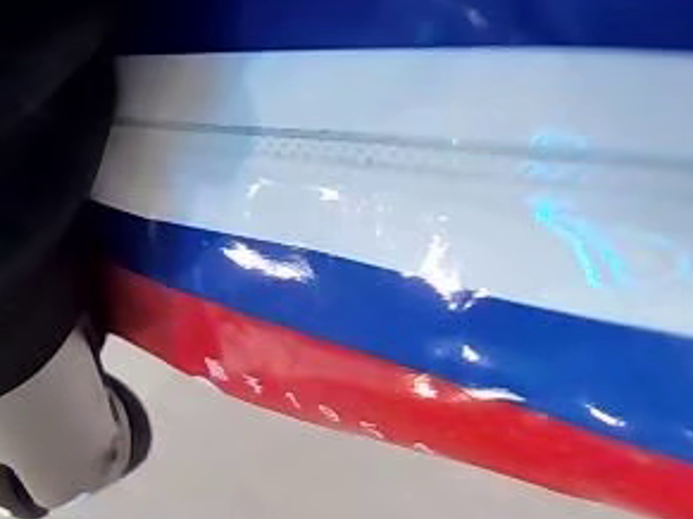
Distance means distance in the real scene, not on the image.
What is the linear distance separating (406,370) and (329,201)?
1.9 centimetres

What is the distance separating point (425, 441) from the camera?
81 mm

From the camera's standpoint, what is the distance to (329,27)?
0.226 feet

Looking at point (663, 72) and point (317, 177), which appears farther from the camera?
point (317, 177)

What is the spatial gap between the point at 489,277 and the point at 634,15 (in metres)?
0.025

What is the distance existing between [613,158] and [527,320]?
0.016 meters

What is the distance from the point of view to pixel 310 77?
0.072 m

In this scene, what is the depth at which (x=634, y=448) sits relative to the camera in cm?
6.4

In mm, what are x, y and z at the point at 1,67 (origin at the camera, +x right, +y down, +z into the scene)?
(-34, -19, 69)

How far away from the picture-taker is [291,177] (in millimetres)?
77

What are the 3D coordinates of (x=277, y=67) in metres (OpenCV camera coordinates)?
(-0.007, -0.020, 0.074)

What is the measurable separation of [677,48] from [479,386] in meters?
0.035

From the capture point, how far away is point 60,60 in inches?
3.06

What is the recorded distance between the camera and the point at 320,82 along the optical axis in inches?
2.83

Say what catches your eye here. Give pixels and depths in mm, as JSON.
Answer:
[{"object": "glossy blue tube", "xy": [591, 227], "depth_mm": 59}]

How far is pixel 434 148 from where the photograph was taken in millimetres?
66
